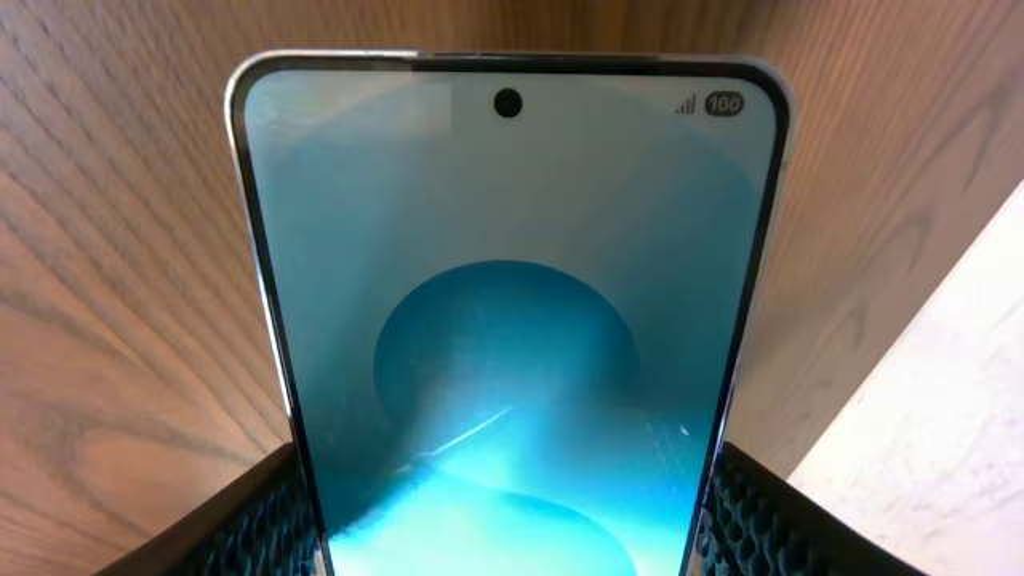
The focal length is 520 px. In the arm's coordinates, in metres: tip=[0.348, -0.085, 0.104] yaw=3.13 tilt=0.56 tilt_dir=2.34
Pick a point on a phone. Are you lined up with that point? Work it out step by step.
Phone: pixel (509, 202)
Where the gripper would land: (511, 472)
Offset right in the image ≈ 0.006 m
Offset up in the image ≈ 0.048 m
Image right, in the arm's axes = (cos(yaw), sin(yaw)) = (cos(3.13), sin(3.13)) = (-1.000, 0.012)
Image up, in the arm's axes = (-sin(yaw), cos(yaw)) = (-0.012, -1.000)
Move = offset right × image right + offset up × image up = 0.006 × (-1.000, 0.012) + 0.048 × (-0.012, -1.000) = (-0.007, -0.048) m
Target = tip + move = (0.348, -0.085) + (-0.007, -0.048) = (0.341, -0.133) m
Length of the move = √((-0.007)² + (-0.048)²) = 0.049 m
Lined up (within 0.02 m)? 0.049 ≥ 0.02, so no
